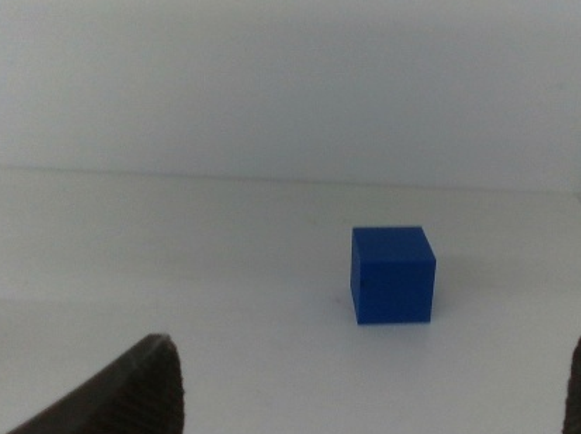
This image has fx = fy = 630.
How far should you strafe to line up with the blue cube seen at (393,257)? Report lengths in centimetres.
2.6 centimetres to the right to line up with the blue cube seen at (393,257).

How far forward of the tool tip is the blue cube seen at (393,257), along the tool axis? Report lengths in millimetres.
About 280 millimetres, forward only.

